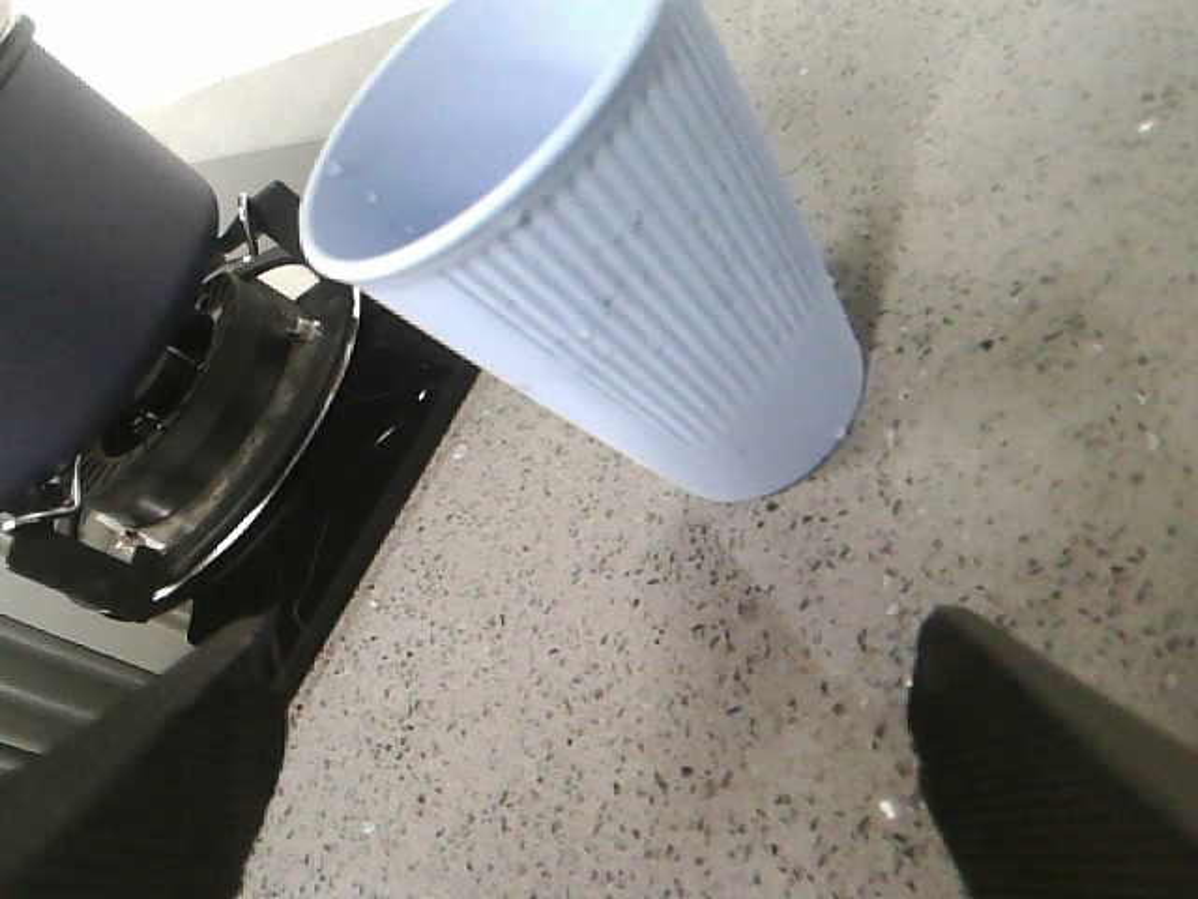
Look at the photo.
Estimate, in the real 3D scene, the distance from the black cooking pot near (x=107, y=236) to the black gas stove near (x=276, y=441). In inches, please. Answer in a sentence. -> Measured in 3D, the distance from the black cooking pot near (x=107, y=236) to the black gas stove near (x=276, y=441) is 3.4 inches.
